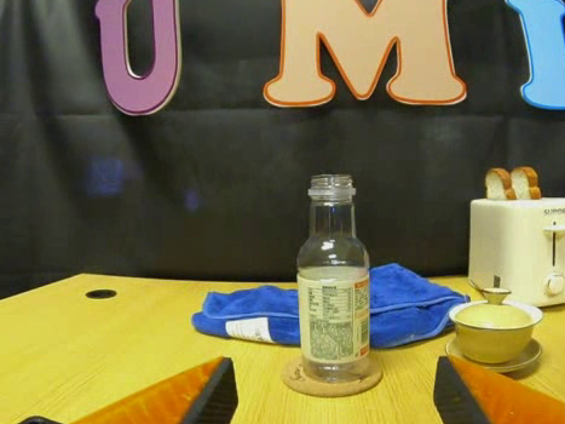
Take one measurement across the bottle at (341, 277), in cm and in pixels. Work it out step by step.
Actual size ≈ 5.9 cm
Endpoints: (297, 280), (368, 276)
Size in pixels = √((368 - 297)² + (280 - 276)²) = 71 px
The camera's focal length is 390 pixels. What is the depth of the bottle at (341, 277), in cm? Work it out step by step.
Depth = focal length · actual size / size in pixels = 390 · 5.9 / 71 = 32.4 cm
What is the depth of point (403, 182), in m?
0.636
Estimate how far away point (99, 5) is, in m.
0.594
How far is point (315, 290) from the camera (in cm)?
30.6
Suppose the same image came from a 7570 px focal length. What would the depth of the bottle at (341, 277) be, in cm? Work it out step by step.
Depth = focal length · actual size / size in pixels = 7570 · 5.9 / 71 = 629.1 cm
